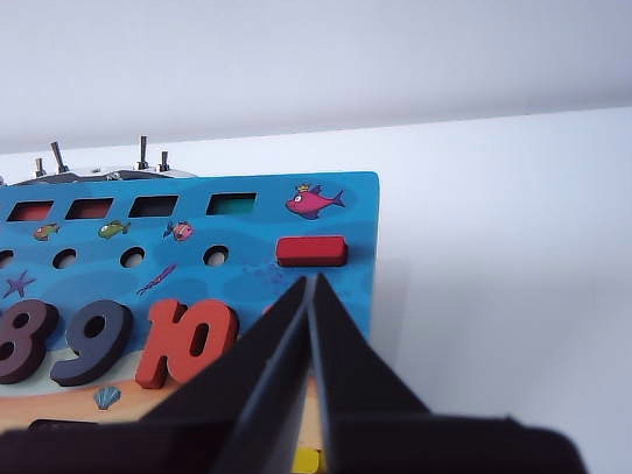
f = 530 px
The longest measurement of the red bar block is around 3 centimetres.
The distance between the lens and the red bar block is 24 centimetres.
